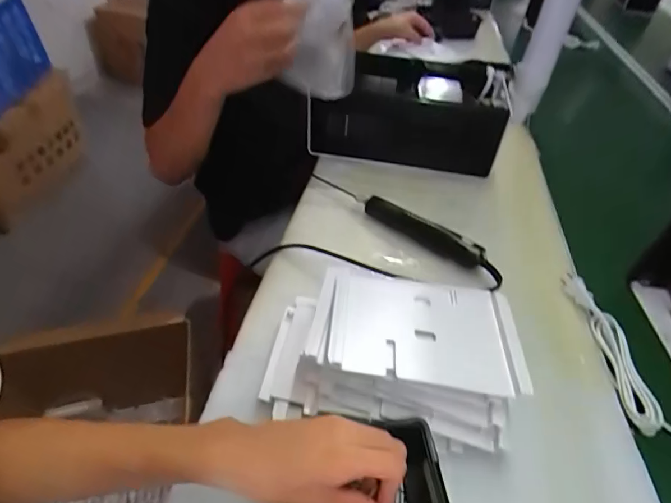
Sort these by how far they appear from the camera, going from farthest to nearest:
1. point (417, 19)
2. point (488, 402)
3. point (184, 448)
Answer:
point (417, 19) > point (488, 402) > point (184, 448)

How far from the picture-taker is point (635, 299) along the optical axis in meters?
0.65

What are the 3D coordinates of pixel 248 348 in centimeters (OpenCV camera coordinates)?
(-10.0, 11.2, 49.0)

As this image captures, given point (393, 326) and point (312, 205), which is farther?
point (312, 205)

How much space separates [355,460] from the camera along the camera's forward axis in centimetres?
30.4

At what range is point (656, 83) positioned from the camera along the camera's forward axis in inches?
57.53

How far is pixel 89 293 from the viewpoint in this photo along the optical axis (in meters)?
1.68

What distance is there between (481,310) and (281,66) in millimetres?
355

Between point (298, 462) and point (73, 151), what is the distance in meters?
1.85

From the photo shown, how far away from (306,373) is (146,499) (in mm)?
755

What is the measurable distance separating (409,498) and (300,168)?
2.150ft

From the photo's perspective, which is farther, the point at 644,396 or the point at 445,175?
the point at 445,175

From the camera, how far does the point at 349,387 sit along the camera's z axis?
416mm

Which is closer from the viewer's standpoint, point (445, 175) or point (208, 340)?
point (445, 175)

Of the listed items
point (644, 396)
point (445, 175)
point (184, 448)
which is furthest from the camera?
point (445, 175)

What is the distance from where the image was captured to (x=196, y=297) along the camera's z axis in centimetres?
155.0

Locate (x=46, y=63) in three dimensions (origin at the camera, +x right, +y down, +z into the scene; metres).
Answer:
(-1.177, -0.766, 1.736)

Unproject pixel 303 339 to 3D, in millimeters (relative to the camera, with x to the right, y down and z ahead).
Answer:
(-36, 99, 481)

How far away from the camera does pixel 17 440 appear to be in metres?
0.35

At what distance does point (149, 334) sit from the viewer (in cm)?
88.5

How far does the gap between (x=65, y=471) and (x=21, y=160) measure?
1599mm

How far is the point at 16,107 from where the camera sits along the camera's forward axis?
5.071 feet

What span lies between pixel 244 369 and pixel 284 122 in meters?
0.51
